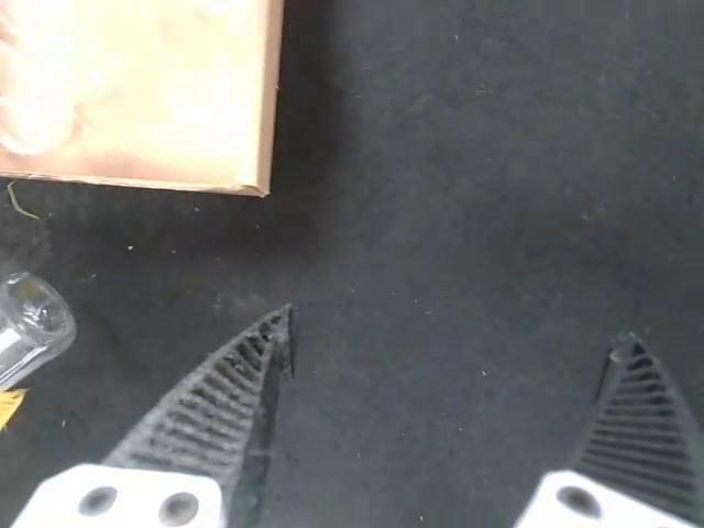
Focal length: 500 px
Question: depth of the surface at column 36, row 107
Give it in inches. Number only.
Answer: 9.1

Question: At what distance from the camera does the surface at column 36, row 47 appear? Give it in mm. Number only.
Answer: 230

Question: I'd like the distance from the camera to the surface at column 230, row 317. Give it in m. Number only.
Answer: 0.241

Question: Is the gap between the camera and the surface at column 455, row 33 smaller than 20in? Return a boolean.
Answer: true

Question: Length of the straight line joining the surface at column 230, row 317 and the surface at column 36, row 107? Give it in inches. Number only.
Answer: 5.2

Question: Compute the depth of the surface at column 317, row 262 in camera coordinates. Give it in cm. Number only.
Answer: 24.0

